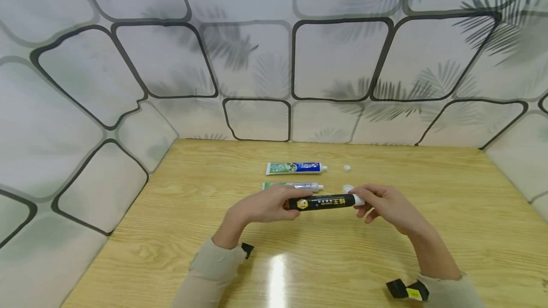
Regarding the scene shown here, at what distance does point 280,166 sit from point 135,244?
1.328 ft

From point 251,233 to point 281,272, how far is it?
4.35 inches

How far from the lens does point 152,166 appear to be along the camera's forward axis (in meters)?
0.612

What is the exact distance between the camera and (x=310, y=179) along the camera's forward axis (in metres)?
0.576

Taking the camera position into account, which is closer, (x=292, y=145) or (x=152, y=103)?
(x=152, y=103)

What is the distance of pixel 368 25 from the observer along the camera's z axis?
1.303 ft

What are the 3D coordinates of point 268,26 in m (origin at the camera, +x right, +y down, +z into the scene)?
(-0.009, -0.283, 0.411)

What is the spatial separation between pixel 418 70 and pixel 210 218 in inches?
24.16

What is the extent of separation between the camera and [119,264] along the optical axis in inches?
17.31

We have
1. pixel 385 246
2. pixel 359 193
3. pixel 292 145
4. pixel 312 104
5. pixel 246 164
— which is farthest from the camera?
pixel 292 145

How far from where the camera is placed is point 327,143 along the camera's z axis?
68.8 centimetres

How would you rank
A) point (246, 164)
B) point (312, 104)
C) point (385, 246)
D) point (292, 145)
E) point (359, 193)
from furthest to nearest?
point (292, 145)
point (246, 164)
point (312, 104)
point (385, 246)
point (359, 193)

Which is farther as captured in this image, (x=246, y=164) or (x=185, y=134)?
(x=185, y=134)

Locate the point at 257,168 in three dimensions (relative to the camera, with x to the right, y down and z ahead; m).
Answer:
(-0.046, 0.050, 0.611)

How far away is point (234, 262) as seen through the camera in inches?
13.52

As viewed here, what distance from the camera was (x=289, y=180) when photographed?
578 millimetres

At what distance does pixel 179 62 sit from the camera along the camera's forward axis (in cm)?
49.0

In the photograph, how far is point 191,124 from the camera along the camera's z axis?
0.660m

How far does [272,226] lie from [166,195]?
0.306 meters

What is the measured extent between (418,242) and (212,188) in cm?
47.3

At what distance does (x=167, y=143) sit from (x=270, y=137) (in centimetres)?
33.6

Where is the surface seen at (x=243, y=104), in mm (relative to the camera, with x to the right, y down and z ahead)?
(-85, -155, 580)

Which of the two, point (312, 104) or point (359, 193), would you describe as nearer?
point (359, 193)
